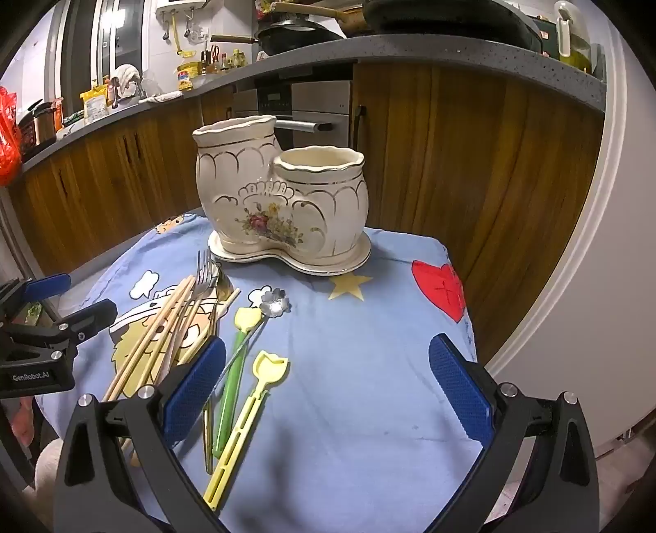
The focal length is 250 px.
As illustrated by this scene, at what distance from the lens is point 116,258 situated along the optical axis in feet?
3.551

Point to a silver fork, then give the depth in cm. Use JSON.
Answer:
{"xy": [203, 271], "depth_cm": 26.6}

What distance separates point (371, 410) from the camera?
15.2 cm

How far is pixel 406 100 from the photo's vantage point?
33.1cm

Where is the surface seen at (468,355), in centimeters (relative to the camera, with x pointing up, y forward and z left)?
(-7.5, 18.3, -12.3)

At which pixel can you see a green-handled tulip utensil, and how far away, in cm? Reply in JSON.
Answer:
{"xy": [234, 369], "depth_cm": 17.5}

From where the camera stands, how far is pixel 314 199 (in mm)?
194

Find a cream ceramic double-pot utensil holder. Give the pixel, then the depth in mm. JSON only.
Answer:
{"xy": [279, 197], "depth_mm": 205}

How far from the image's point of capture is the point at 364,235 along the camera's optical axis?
10.88 inches

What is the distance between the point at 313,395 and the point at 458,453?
0.372 feet

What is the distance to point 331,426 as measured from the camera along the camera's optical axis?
0.474ft

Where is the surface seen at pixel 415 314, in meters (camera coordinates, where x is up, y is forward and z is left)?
(-0.042, 0.220, -0.083)

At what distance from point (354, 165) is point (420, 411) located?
7.57 inches

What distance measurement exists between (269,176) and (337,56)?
34.7 cm

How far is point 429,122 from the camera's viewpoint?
0.324m

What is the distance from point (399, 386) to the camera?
0.546 ft

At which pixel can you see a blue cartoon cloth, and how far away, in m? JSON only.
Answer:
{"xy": [368, 390], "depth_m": 0.165}

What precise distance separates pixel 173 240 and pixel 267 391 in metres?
0.257

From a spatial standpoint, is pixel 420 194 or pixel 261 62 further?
pixel 261 62

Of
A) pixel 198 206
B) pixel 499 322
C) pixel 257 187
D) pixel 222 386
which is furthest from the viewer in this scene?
pixel 198 206

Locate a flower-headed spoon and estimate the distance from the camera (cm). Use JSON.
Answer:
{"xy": [275, 306], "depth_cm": 23.0}

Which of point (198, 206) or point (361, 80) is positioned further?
point (198, 206)
